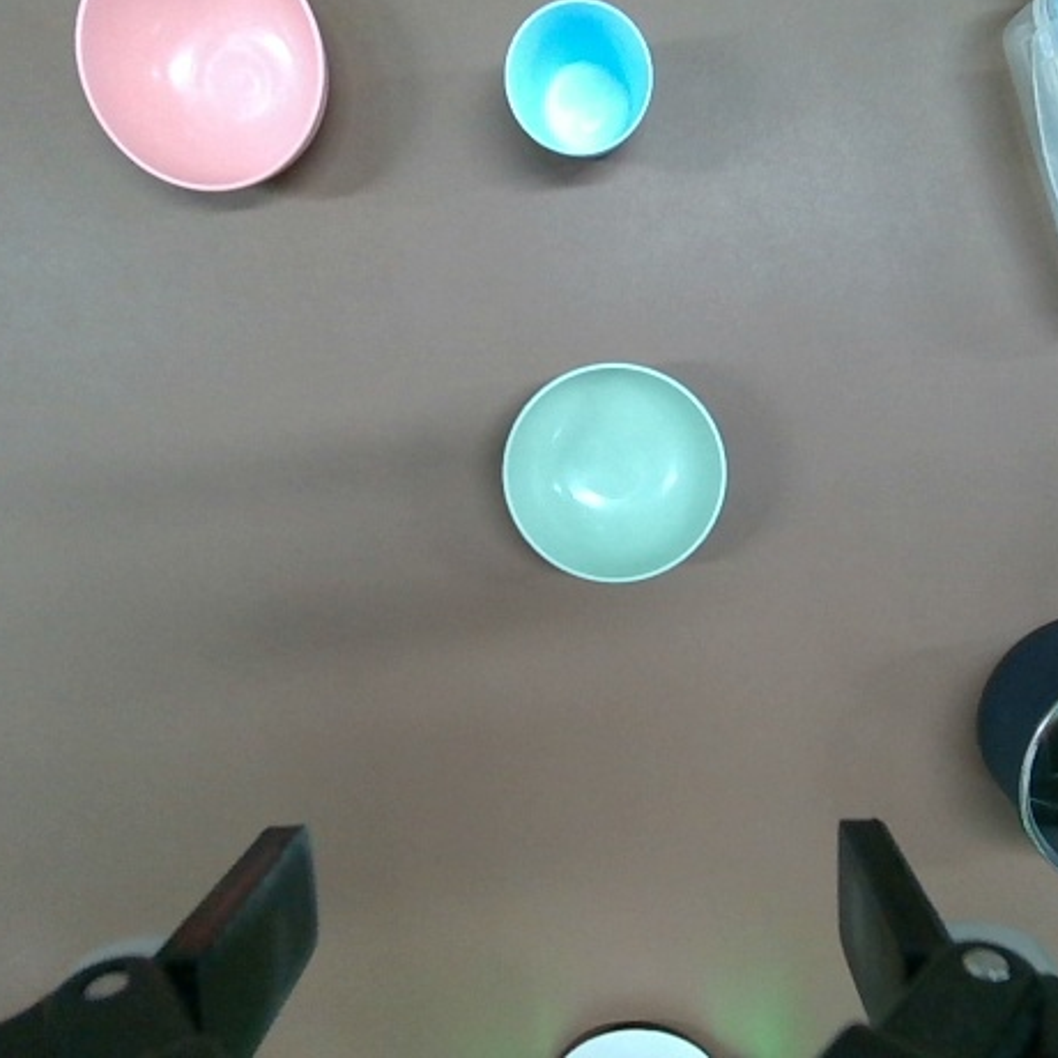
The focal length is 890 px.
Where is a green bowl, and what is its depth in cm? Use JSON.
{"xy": [615, 449], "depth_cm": 57.6}
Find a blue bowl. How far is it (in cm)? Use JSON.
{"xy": [578, 63], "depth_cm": 52.6}
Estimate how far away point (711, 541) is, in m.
0.604
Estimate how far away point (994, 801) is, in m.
0.650
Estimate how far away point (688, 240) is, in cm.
55.9
